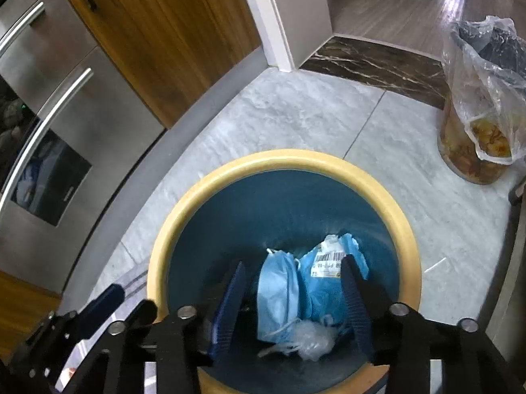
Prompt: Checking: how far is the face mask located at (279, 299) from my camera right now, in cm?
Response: 32.9 centimetres

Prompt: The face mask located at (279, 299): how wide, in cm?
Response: 6.1 centimetres

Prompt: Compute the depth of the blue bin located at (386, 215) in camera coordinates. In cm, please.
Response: 21.2 centimetres

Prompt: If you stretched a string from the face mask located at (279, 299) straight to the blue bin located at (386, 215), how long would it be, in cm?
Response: 19.9 centimetres

